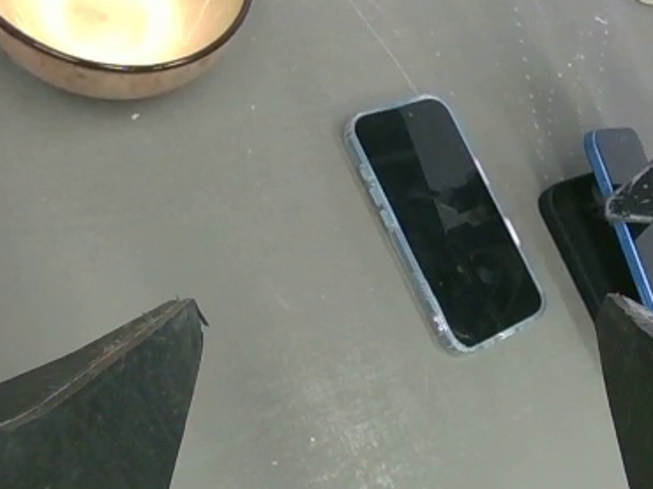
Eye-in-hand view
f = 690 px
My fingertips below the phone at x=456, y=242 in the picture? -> Yes.
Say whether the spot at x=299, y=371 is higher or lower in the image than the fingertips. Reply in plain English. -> The spot at x=299, y=371 is lower in the image.
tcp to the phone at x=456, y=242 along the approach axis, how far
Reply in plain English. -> Roughly 16.7 cm.
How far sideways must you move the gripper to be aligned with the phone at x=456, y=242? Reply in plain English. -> It's 3.4 cm to the right.
